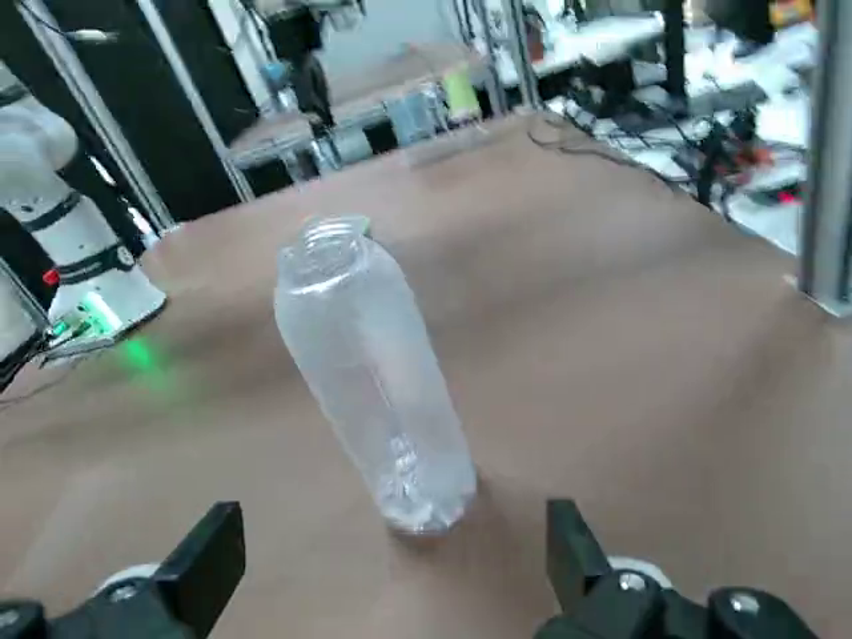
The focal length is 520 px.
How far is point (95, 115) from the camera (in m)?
1.397
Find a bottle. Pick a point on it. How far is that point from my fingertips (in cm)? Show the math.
Where the fingertips would meet: pixel (399, 502), depth ≈ 15.6 cm
Bottle: pixel (348, 316), depth ≈ 30.3 cm
Ahead = object depth - fingertip depth = 30.3 - 15.6 = 14.7 cm
Right of the fingertips ≈ -3.8 cm
Down from the fingertips ≈ -5.8 cm
Straight-line distance = sqrt(ahead^2 + right^2 + down^2) = sqrt(14.7^2 + (-3.8)^2 + (-5.8)^2) = 16.3 cm
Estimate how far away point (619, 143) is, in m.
0.990
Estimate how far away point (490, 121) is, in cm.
146.9
